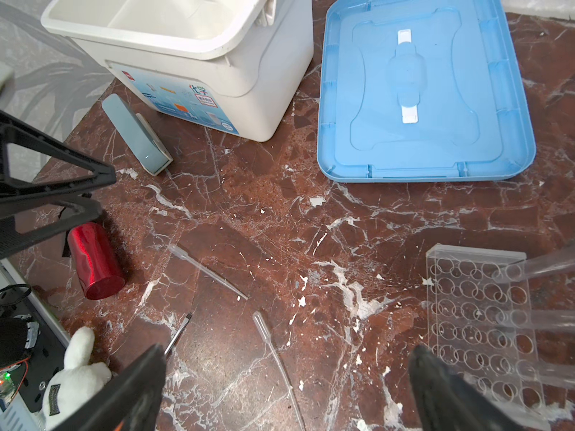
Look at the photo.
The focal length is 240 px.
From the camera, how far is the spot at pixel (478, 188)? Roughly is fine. The spot at pixel (478, 188) is at a depth of 292 millimeters.
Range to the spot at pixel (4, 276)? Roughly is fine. The distance from the camera to the spot at pixel (4, 276) comes out to 421 millimeters.
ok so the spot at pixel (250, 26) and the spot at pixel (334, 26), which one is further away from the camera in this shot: When the spot at pixel (250, 26) and the spot at pixel (334, 26) are compared by camera distance, the farther is the spot at pixel (334, 26).
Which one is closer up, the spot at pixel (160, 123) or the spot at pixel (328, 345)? The nearer to the camera, of the spot at pixel (160, 123) and the spot at pixel (328, 345), is the spot at pixel (328, 345).
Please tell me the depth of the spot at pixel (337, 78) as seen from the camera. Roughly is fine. The distance from the camera to the spot at pixel (337, 78) is 386 millimeters.
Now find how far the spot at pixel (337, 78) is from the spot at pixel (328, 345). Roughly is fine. The 3D distance between the spot at pixel (328, 345) and the spot at pixel (337, 78) comes to 359 millimeters.
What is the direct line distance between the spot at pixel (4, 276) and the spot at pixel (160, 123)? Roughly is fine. The actual distance between the spot at pixel (4, 276) and the spot at pixel (160, 123) is close to 373 millimeters.
